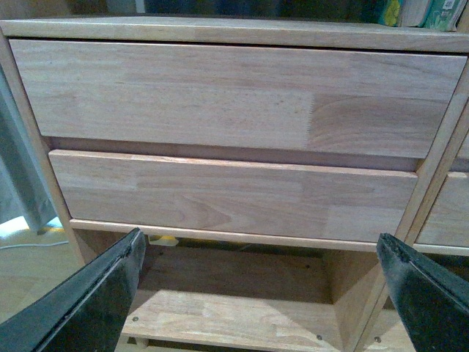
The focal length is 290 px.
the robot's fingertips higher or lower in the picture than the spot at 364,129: lower
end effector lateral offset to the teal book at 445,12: right: 25.4 cm
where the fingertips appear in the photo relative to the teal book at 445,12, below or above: below
